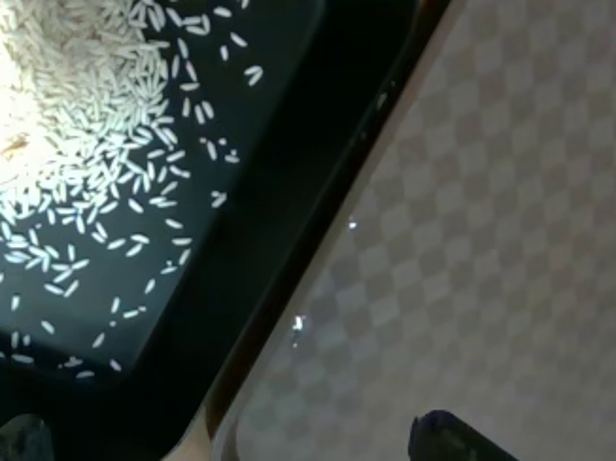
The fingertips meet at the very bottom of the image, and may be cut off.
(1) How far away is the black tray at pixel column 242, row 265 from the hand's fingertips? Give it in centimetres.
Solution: approx 11.4 cm
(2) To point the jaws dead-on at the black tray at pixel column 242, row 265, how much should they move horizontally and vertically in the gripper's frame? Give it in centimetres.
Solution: right by 0.6 cm, down by 3.0 cm
